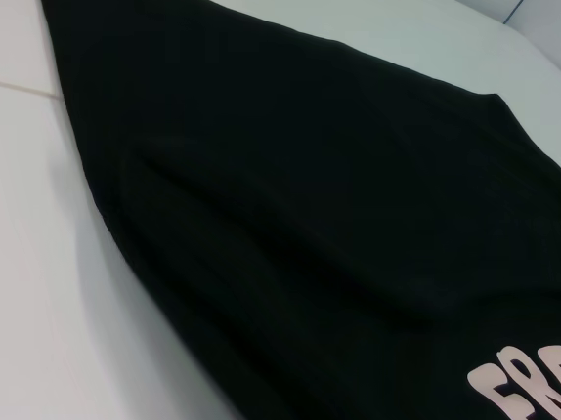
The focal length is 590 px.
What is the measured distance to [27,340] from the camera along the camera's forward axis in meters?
0.215

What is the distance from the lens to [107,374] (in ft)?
0.721

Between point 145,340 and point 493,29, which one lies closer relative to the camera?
point 145,340

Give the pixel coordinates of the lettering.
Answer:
(549, 390)

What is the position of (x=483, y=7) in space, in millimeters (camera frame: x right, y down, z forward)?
(390, -391, 1153)

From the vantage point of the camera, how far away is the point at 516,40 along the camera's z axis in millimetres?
1088

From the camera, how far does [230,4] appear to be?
537 millimetres

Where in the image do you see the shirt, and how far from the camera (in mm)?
(329, 223), 359 mm

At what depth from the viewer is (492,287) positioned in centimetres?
38.7

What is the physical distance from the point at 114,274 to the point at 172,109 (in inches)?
5.72

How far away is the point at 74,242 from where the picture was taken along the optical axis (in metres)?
0.257

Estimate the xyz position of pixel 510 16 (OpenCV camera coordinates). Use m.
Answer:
(0.456, -0.385, 1.187)

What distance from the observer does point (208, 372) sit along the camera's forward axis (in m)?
0.241

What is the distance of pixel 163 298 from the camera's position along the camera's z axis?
25.6 centimetres

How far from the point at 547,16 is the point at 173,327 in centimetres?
112.6

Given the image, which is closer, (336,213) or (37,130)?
(37,130)

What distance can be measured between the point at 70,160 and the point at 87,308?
0.089m

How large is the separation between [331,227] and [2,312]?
19.2 centimetres

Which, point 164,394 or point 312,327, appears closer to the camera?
point 164,394
